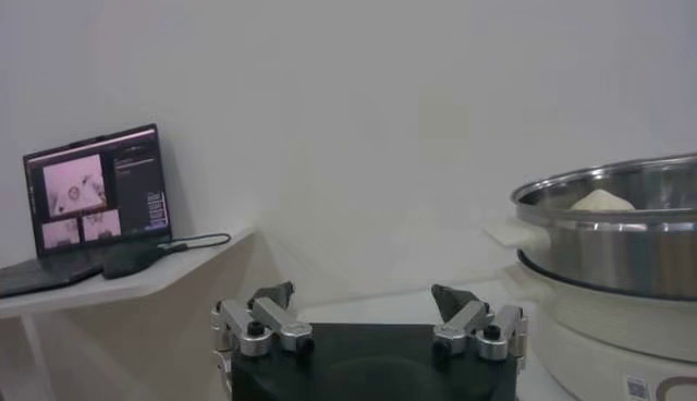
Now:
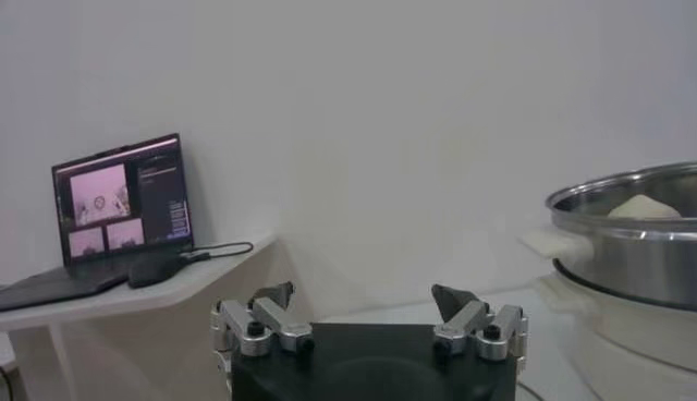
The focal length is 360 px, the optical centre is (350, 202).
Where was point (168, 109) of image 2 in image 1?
[145, 99]
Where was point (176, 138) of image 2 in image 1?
[154, 129]
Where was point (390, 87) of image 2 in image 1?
[369, 82]
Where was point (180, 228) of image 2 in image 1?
[157, 219]
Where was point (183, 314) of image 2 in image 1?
[161, 305]
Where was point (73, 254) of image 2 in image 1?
[47, 245]
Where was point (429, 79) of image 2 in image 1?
[407, 74]
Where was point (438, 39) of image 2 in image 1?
[416, 35]
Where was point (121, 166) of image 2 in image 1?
[96, 156]
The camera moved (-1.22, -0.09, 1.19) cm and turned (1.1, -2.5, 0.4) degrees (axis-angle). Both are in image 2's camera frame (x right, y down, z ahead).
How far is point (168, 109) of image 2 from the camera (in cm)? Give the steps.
Same point in image 1: (145, 99)
Lens distortion: small
Without the rotation = (145, 99) rotated by (-1.1, 2.5, -0.4) degrees = (166, 110)
Parallax in x = 166 - 168 = -2 px, too small to triangulate
Estimated depth: about 82.3 cm
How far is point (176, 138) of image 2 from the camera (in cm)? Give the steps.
Same point in image 1: (154, 129)
Lens distortion: small
Without the rotation = (154, 129) rotated by (-1.1, 2.5, -0.4) degrees = (174, 139)
Parallax in x = 174 - 176 = -2 px, too small to triangulate
Estimated depth: about 79.7 cm
